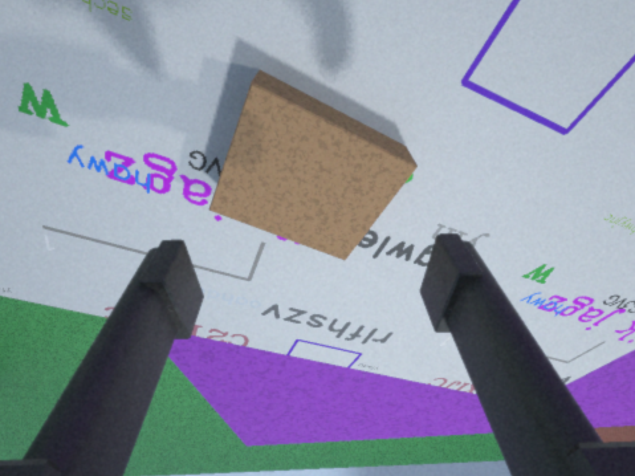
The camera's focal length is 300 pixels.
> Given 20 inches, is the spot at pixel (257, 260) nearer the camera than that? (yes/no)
yes
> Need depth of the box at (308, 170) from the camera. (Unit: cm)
15.3 centimeters.
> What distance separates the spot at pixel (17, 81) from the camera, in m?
0.150 meters from the camera.
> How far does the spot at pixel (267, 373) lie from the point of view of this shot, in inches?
Estimated at 13.4 inches.
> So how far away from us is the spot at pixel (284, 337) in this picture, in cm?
That's 29.5 centimeters.
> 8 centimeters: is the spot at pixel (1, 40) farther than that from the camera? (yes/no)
yes
